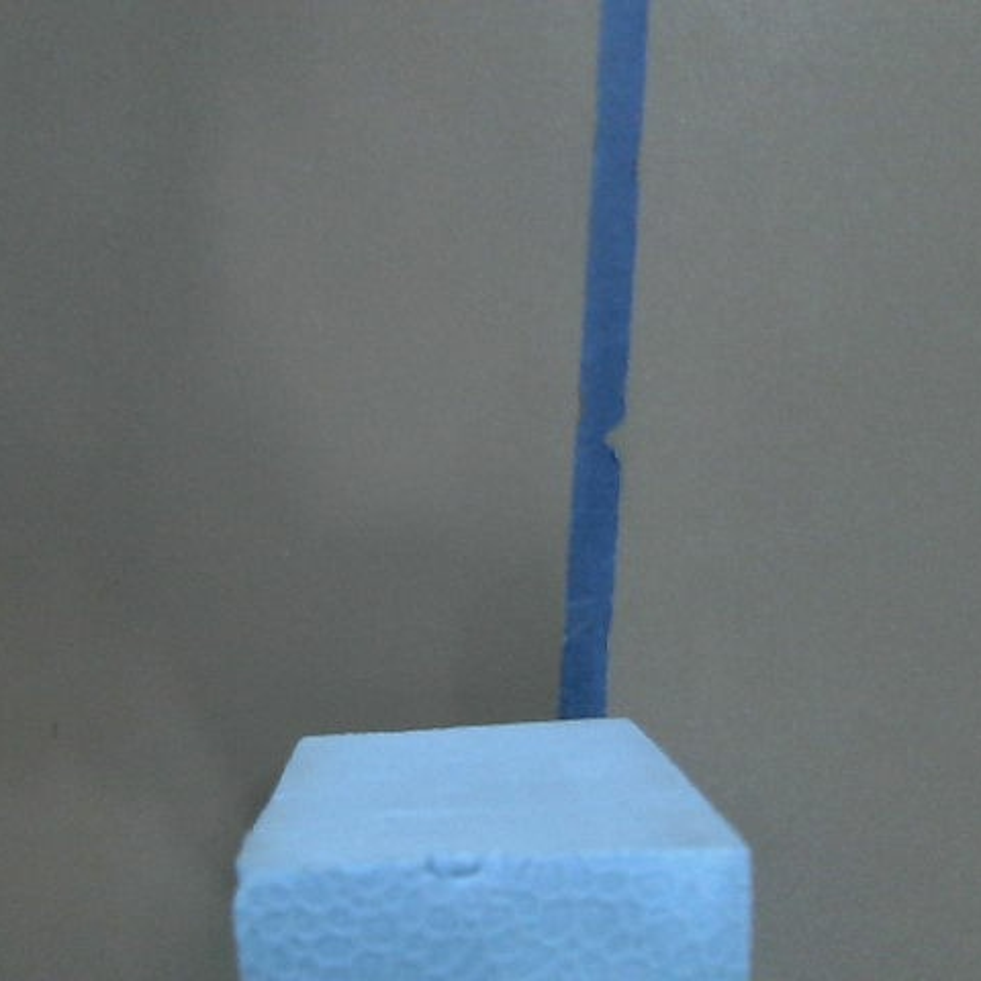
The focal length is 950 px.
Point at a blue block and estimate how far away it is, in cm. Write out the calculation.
Location: (532, 849)
Edge pixels: (244, 850), (746, 850)
Size in the image = 746 - 244 = 502 px
True size ≈ 5.6 cm
Distance from the camera = focal length × true size / size in the image = 950 × 5.6 / 502 = 10.6 cm
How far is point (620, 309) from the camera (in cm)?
19.3
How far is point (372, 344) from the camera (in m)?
0.19
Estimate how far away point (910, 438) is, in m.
0.19
